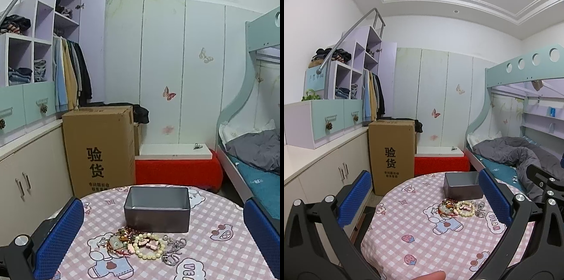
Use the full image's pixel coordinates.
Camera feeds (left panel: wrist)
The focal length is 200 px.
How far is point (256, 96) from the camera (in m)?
1.850
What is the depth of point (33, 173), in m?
0.911
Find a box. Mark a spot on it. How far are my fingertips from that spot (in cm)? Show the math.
Where the fingertips would meet: at (164, 198), depth ≈ 12.9 cm
Box: at (157, 211), depth ≈ 40.4 cm
Ahead = object depth - fingertip depth = 40.4 - 12.9 = 27.5 cm
Right of the fingertips ≈ -1.2 cm
Down from the fingertips ≈ 10.6 cm
Total distance = √(ahead² + right² + down²) = √(27.5² + (-1.2)² + 10.6²) = 29.5 cm
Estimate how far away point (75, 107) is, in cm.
143.0
